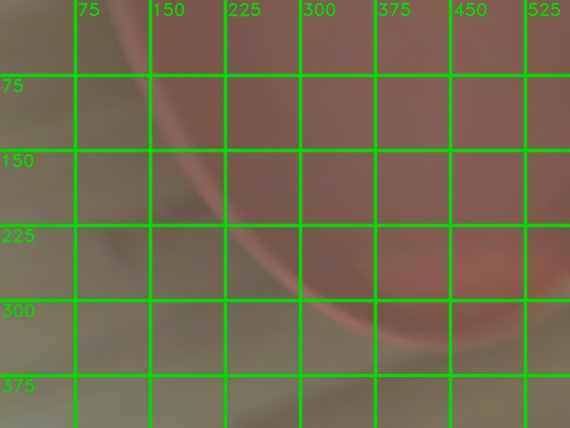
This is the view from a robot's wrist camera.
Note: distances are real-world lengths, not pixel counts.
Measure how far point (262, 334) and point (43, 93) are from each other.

136 mm.

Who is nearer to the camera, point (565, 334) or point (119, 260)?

Point (119, 260).

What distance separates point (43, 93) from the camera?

296 mm.

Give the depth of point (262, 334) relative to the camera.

323 mm.

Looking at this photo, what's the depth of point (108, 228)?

308 mm.

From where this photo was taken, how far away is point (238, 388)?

321 mm.

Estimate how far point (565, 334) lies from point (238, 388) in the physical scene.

162 mm.

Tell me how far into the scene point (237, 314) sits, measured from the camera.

320 mm.

